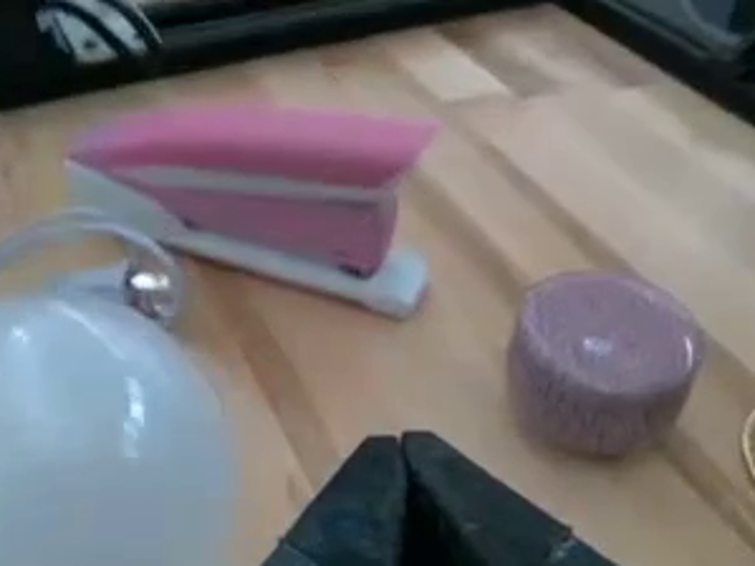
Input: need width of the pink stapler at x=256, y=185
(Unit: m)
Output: 0.063 metres
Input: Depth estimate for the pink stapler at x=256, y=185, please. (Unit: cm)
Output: 30.3 centimetres
